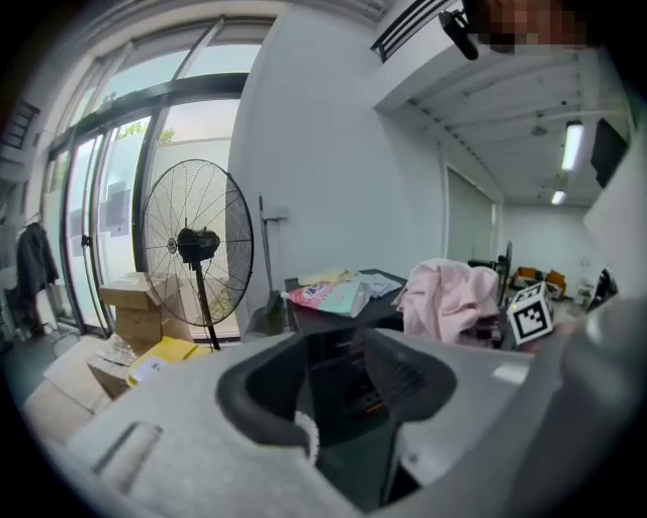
Question: What's the distance to the surface at (404, 250) from the camera position (centimetres)? Digits only.
Answer: 143.4

Question: Let me know the depth of the surface at (345, 251). Measure in centimetres. Digits only.
Answer: 118.7

Question: Could you check which is nearer to the camera, the surface at (206, 250) or the surface at (244, 166)?
Answer: surface at (206, 250)

Question: Tell which is farther away: the surface at (234, 161) or the surface at (451, 214).
Answer: surface at (451, 214)

Question: Not the pixel distance, the real one: how far is the surface at (404, 250) from the surface at (345, 251) (centimetres)? Digits only.
Answer: 67.7

Question: Give me the range from the camera to the surface at (333, 281). Measure in centimetres. Digits only.
Answer: 64.8

